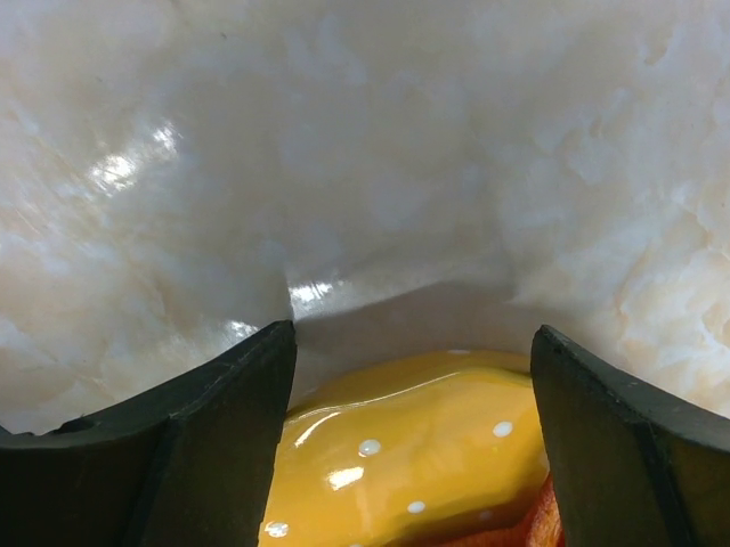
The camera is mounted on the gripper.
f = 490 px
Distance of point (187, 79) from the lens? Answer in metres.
roughly 0.118 metres
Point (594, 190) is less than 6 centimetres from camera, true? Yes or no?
no
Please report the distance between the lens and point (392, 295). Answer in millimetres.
roughly 153 millimetres
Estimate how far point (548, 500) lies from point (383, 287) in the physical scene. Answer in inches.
roughly 4.0 inches
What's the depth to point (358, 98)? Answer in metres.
roughly 0.123 metres
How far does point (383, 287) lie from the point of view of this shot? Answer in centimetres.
roughly 15.1 centimetres
